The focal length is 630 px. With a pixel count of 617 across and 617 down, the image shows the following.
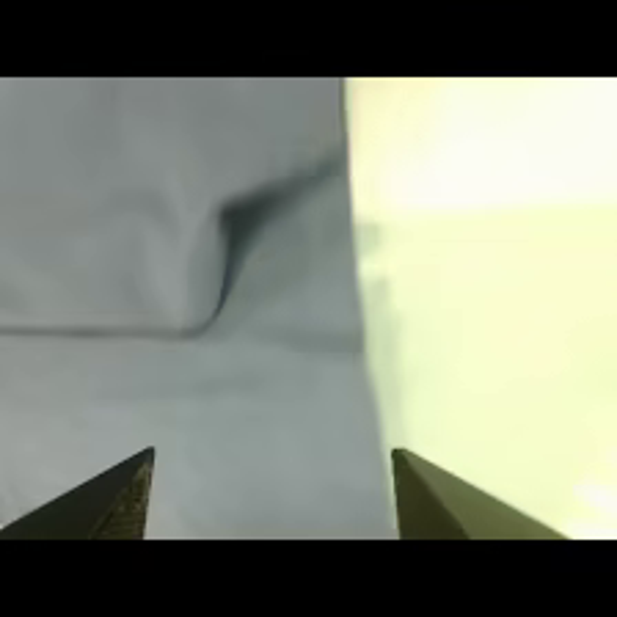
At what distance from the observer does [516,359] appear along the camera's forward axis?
239mm

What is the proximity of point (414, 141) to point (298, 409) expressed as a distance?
133 mm

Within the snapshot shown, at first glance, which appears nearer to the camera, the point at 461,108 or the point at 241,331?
the point at 461,108

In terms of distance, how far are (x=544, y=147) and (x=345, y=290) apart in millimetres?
89

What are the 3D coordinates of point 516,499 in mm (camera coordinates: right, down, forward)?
(104, 66, 266)

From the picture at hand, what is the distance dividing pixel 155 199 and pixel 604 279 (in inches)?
7.12

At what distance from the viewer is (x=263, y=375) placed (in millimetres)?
300

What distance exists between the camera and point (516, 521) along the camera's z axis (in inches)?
5.51

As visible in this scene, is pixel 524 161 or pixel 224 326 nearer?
pixel 524 161

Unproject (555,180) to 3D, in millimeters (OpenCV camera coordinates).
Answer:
(94, -53, 207)

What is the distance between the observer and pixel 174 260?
290 mm

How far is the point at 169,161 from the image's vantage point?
26.7cm

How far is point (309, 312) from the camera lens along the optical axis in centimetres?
27.1

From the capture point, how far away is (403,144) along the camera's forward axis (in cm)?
22.3

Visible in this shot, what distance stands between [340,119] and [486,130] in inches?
2.01

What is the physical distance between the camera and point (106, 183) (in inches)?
11.33

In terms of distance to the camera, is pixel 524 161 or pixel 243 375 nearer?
pixel 524 161

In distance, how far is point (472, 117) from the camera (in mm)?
210

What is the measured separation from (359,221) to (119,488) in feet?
0.453

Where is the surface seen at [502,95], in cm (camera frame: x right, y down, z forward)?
(7.5, -8.0, 20.3)

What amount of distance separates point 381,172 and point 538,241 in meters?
0.060
